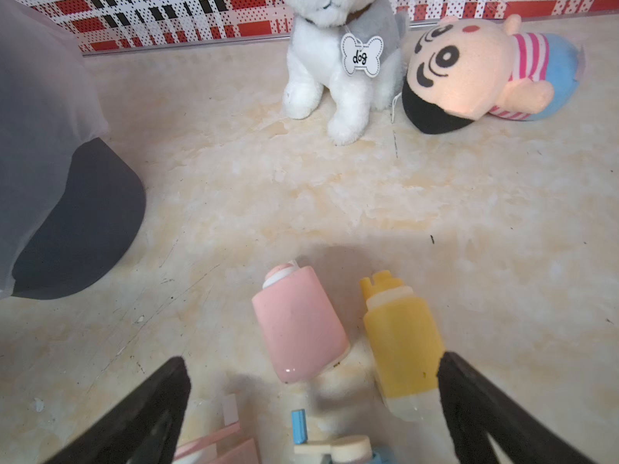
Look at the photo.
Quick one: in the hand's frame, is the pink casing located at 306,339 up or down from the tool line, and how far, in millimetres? 58mm down
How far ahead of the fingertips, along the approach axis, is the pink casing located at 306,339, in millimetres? 68mm
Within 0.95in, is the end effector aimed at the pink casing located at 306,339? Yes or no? No
